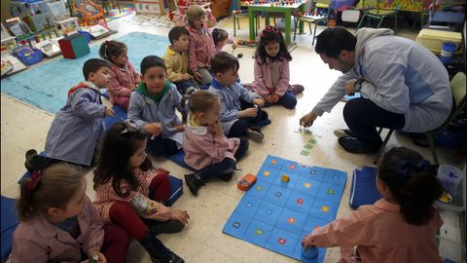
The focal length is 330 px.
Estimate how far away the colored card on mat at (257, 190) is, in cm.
201.0
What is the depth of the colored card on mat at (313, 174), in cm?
211.1
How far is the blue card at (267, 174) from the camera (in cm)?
213.1
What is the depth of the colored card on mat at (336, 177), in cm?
206.4
